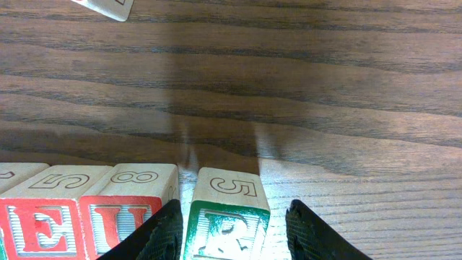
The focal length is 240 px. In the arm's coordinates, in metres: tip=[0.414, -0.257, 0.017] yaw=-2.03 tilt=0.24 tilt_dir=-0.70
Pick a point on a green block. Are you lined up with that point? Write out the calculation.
Green block: pixel (227, 227)
Spot straight below the gripper: (230, 213)
Gap right in the picture ≈ -0.001 m
Gap up in the picture ≈ -0.002 m
Picture right, in the arm's axes = (cos(yaw), sin(yaw)) = (cos(-2.03), sin(-2.03)) = (-0.443, -0.896)
Picture up, in the arm's axes = (-sin(yaw), cos(yaw)) = (0.896, -0.443)
Move = gap right · picture right + gap up · picture up = -0.001 · (-0.443, -0.896) + (-0.002) · (0.896, -0.443) = (-0.001, 0.002) m
Goal = tip + move = (0.414, -0.257) + (-0.001, 0.002) = (0.413, -0.255) m
Length of the move = √((-0.001)² + 0.002²) = 0.002 m
Lined up (within 0.02 m)? 0.002 < 0.02, so yes
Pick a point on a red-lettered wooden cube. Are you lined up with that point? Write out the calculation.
Red-lettered wooden cube: pixel (131, 193)
Spot straight below the gripper: (230, 213)
Gap right in the picture ≈ -0.037 m
Gap up in the picture ≈ 0.012 m
Picture right, in the arm's axes = (cos(yaw), sin(yaw)) = (cos(-2.03), sin(-2.03)) = (-0.443, -0.896)
Picture up, in the arm's axes = (-sin(yaw), cos(yaw)) = (0.896, -0.443)
Move = gap right · picture right + gap up · picture up = -0.037 · (-0.443, -0.896) + 0.012 · (0.896, -0.443) = (0.027, 0.028) m
Goal = tip + move = (0.414, -0.257) + (0.027, 0.028) = (0.441, -0.229) m
Length of the move = √(0.027² + 0.028²) = 0.039 m
Lined up (within 0.02 m)? 0.039 ≥ 0.02, so no
